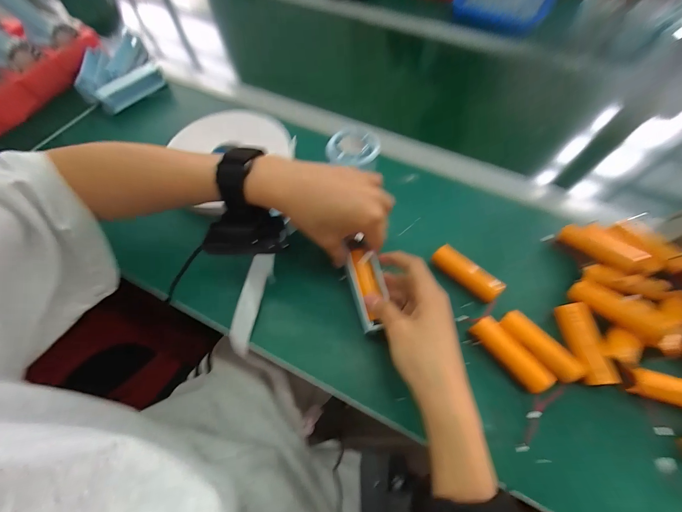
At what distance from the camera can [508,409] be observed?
0.809 ft

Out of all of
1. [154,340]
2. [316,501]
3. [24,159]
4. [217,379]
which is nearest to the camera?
[24,159]

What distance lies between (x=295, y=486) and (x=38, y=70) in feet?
2.25

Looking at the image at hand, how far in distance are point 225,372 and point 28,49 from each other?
1.820 feet

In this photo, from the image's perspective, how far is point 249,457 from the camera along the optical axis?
0.33m

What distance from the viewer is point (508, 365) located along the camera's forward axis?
25.7cm

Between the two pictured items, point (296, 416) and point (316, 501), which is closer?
point (316, 501)

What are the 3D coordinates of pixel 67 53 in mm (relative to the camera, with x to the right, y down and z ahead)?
(-424, -313, 446)

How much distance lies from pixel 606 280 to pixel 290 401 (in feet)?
1.34

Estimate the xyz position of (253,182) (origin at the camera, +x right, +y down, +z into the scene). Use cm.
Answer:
(-6.6, -5.5, 21.7)

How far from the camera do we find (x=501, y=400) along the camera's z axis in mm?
251

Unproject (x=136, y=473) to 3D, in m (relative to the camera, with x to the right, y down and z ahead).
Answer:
(-0.124, 0.131, 0.174)

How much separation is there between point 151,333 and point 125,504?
2.507ft

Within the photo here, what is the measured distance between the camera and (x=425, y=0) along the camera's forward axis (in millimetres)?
625

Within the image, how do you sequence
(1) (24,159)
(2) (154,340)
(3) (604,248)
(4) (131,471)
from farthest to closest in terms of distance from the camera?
(2) (154,340)
(3) (604,248)
(1) (24,159)
(4) (131,471)

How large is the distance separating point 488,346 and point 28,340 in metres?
0.39

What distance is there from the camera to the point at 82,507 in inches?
6.02

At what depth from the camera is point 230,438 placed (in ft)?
1.13

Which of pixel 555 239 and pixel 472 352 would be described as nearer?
pixel 472 352

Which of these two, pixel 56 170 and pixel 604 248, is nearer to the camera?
pixel 56 170

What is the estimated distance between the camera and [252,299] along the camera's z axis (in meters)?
0.30

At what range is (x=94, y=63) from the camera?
1.440ft

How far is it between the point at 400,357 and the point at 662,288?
0.966 feet
